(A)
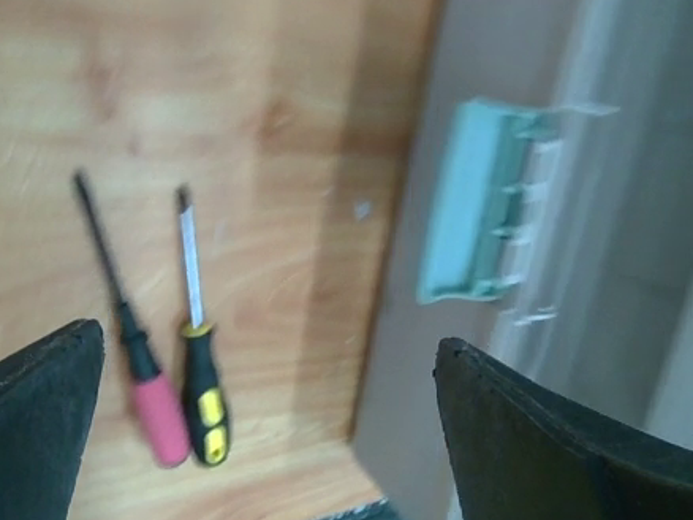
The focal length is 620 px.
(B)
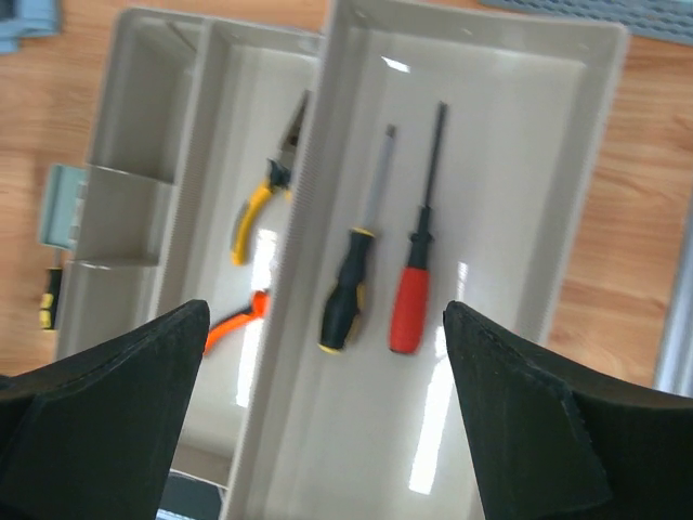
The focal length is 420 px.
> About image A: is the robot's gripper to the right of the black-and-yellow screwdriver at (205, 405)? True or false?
true
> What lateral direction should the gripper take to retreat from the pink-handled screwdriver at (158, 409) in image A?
right
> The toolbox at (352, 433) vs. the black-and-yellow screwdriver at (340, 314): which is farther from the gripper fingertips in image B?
toolbox
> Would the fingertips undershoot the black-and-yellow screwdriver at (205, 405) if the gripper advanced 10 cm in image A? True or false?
false
